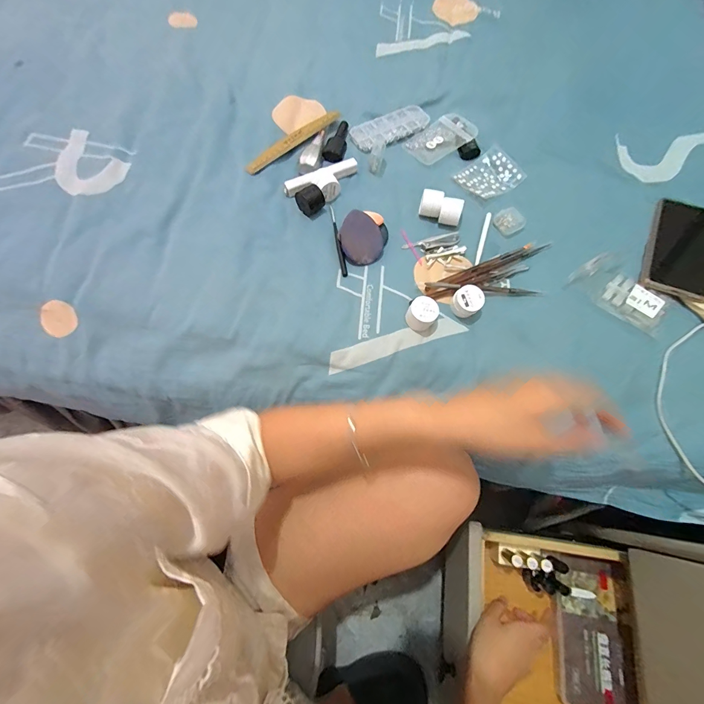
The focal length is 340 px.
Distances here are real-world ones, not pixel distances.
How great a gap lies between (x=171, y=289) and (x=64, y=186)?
22.9cm

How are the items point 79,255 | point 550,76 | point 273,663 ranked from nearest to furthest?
1. point 273,663
2. point 79,255
3. point 550,76

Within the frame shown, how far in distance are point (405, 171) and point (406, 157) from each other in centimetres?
2.6

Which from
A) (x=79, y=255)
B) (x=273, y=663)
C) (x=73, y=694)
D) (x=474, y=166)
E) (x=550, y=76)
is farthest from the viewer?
(x=550, y=76)

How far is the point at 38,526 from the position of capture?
5.91 inches

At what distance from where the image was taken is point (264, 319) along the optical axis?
423 mm

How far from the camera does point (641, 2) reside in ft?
2.056

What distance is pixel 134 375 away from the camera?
0.428m

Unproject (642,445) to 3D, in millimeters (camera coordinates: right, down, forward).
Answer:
(334, 108, 391)

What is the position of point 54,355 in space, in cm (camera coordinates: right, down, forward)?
(-37.5, 0.4, 42.8)

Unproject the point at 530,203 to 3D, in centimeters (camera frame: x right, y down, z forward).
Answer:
(25.8, -21.6, 49.2)

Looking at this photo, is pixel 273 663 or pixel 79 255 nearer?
pixel 273 663

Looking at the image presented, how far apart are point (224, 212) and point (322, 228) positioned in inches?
5.32

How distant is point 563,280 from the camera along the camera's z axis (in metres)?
0.442

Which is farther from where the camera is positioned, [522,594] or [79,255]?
[522,594]

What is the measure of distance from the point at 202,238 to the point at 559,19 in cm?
75.4

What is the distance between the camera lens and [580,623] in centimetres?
50.8

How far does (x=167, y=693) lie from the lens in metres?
0.199

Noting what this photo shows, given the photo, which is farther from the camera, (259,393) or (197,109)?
(197,109)

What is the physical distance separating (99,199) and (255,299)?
0.271 m

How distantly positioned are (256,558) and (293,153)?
554 mm

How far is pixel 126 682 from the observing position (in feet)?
0.599

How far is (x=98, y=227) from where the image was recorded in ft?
1.487
